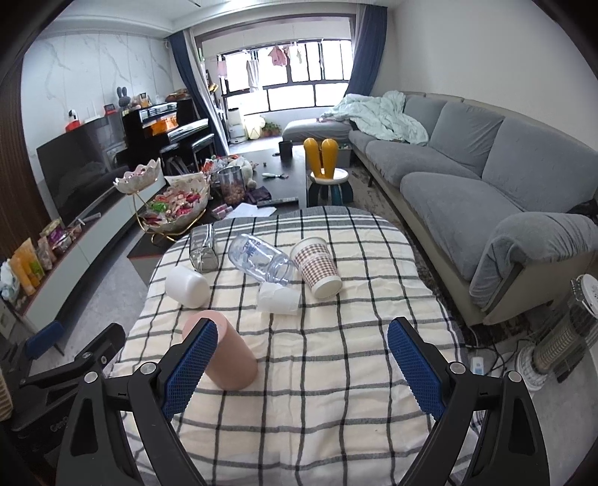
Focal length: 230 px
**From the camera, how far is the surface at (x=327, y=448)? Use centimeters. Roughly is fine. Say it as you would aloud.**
twenty centimetres

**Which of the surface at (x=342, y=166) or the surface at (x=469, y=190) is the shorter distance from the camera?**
the surface at (x=469, y=190)

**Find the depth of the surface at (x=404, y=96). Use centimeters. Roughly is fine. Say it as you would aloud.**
two hundred one centimetres

